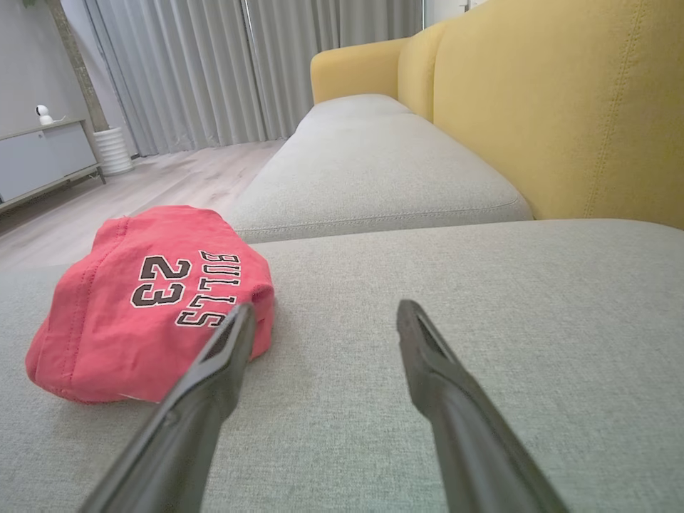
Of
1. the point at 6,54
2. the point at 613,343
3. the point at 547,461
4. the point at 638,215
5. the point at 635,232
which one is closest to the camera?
the point at 547,461

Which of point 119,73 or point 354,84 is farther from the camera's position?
point 119,73

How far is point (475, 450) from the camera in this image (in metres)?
0.062

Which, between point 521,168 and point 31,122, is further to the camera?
point 31,122

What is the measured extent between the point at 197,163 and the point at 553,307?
10.541ft

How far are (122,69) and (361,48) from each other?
2.448m

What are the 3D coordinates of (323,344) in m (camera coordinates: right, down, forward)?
(-0.013, 0.061, 0.239)

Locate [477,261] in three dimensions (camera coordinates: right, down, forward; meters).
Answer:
(0.122, 0.006, 0.327)

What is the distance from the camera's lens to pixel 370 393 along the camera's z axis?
20.0 cm

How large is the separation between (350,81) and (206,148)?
1845 millimetres

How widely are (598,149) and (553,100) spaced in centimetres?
12.0

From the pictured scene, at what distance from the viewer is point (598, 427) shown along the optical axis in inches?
6.83

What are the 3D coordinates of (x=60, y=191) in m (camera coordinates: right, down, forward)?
(-2.282, -0.534, 2.715)

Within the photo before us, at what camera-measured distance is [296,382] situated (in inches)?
8.31

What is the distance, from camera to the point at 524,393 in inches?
7.62

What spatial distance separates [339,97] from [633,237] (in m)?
2.528

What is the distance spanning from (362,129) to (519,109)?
55.3cm

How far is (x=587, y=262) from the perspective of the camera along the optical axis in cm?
31.4

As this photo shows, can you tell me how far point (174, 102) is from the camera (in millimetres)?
3539

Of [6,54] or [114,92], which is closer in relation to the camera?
[6,54]

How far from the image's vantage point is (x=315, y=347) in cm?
23.6

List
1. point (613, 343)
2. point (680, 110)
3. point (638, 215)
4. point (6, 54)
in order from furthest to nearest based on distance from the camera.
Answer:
1. point (6, 54)
2. point (638, 215)
3. point (680, 110)
4. point (613, 343)

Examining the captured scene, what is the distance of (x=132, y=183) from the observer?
8.682 feet
